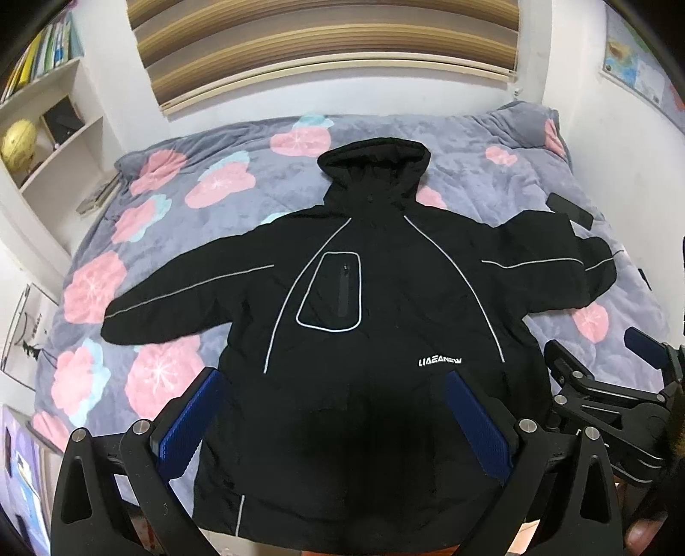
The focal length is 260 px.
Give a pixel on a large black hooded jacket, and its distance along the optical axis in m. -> x=377, y=300, 0.44 m
